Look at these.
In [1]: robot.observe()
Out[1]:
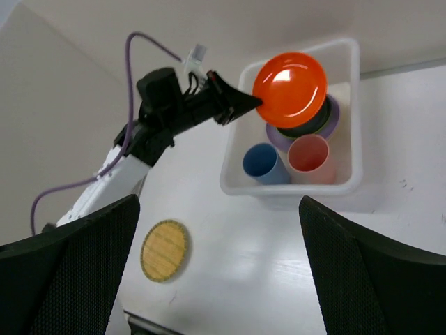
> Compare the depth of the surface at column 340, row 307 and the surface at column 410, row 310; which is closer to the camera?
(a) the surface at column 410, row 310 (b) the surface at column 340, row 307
(a) the surface at column 410, row 310
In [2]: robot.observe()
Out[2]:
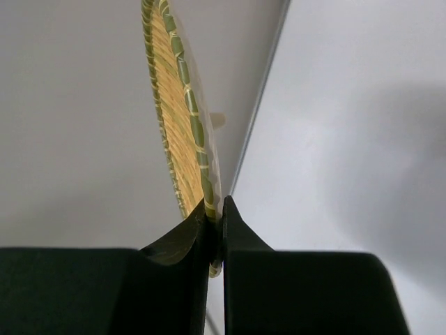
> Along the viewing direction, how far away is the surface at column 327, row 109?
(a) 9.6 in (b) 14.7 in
(b) 14.7 in
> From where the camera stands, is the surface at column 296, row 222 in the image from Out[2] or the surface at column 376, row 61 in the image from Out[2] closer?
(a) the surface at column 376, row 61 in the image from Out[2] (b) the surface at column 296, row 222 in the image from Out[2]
(a) the surface at column 376, row 61 in the image from Out[2]
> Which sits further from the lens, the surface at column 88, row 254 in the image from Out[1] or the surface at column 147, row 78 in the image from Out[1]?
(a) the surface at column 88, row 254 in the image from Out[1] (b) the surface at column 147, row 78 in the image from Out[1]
(b) the surface at column 147, row 78 in the image from Out[1]
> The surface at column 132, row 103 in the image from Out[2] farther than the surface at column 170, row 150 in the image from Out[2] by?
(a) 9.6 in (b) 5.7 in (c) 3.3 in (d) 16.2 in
(a) 9.6 in
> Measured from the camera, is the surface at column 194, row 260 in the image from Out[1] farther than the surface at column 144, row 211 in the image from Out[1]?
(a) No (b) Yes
(a) No
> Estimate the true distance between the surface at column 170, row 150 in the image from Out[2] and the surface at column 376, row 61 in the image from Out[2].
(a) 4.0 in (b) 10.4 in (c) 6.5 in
(b) 10.4 in
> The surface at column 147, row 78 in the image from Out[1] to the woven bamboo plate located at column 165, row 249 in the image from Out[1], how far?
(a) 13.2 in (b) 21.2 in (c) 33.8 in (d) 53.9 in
(b) 21.2 in
